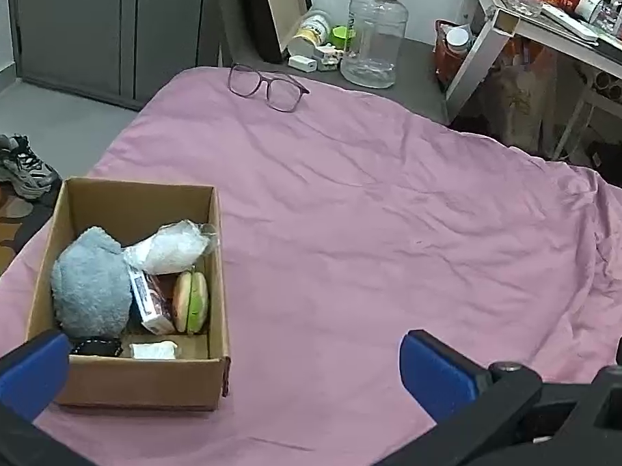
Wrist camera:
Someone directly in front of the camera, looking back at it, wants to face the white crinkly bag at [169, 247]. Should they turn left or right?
Right.
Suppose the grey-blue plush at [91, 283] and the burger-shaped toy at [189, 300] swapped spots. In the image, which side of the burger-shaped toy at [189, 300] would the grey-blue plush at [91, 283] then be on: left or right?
Right.
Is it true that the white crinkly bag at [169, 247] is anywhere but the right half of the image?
Yes.
